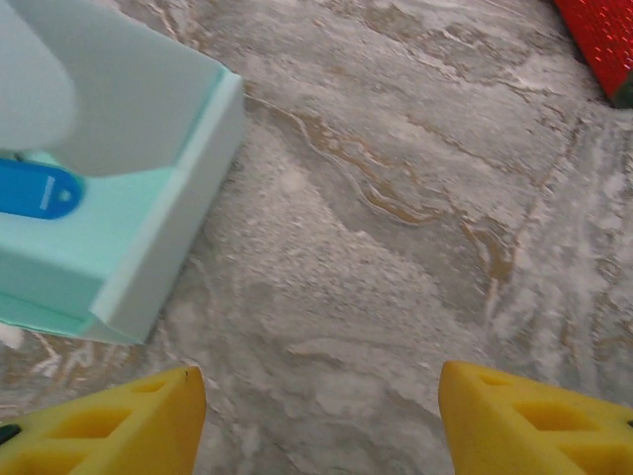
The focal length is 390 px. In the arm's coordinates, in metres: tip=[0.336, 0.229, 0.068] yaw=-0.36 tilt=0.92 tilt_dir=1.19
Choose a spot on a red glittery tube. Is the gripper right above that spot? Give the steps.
Red glittery tube: at (600, 24)
Spot straight below the gripper: (319, 401)
Gap right in the image ≈ 0.155 m
Gap up in the image ≈ 0.181 m
Image right, in the arm's axes = (cos(yaw), sin(yaw)) = (cos(-0.36), sin(-0.36)) = (0.936, -0.352)
Image up, in the arm's axes = (-sin(yaw), cos(yaw)) = (0.352, 0.936)
Move = gap right * image right + gap up * image up = 0.155 * (0.936, -0.352) + 0.181 * (0.352, 0.936) = (0.209, 0.115) m
Goal = tip + move = (0.336, 0.229) + (0.209, 0.115) = (0.545, 0.344) m
Distance to move = sqrt(0.209^2 + 0.115^2) = 0.239 m
Lined up (within 0.02 m)? 0.239 >= 0.02, so no
